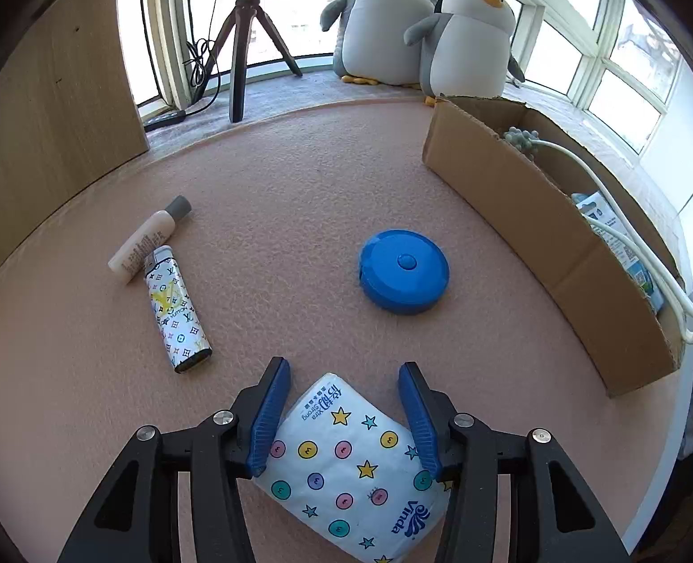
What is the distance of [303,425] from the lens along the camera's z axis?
9.5 centimetres

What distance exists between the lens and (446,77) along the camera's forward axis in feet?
0.856

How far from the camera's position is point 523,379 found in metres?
0.124

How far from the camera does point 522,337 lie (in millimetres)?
137

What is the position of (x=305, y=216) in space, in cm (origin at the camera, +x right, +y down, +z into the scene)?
(-2.7, -4.2, 17.5)

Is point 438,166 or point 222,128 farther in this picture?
point 222,128

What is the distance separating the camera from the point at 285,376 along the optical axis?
0.367ft

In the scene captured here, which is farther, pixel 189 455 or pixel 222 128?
pixel 222 128

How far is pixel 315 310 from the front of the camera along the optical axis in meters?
0.140

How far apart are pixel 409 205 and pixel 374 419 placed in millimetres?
145

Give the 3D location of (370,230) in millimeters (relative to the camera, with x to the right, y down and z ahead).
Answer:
(15, -32, 171)

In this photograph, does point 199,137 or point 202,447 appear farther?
point 199,137

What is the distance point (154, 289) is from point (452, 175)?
0.722 feet

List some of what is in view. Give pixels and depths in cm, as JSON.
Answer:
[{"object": "tissue pack", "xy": [352, 471], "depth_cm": 8.4}, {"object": "patterned lighter", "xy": [176, 308], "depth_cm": 12.4}, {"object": "small bottle", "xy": [149, 241], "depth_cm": 14.3}, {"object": "pink mat", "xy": [299, 177], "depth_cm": 19.8}, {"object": "round blue tape measure", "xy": [404, 270], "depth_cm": 14.1}]

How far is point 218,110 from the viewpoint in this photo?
284 millimetres

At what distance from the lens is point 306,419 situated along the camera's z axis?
96 millimetres

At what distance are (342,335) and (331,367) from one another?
0.056 feet

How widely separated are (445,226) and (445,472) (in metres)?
0.155
